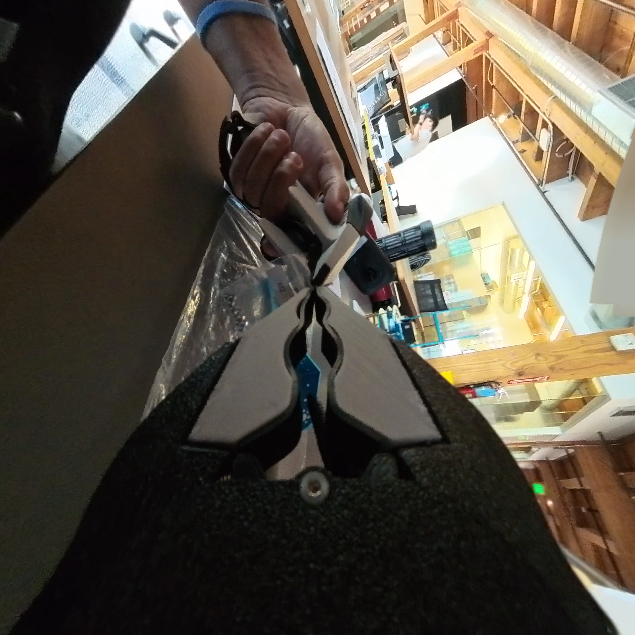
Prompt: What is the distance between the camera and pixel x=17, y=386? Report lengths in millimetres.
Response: It's 106mm away.

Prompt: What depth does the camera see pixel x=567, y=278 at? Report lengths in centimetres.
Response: Roughly 380.5cm from the viewpoint.

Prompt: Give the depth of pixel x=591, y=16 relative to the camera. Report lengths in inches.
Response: Looks like 119.1in.

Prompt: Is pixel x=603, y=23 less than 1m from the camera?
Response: no

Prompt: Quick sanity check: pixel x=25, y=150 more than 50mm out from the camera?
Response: yes

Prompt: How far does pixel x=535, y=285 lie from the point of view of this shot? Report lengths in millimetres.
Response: Roughly 4164mm.

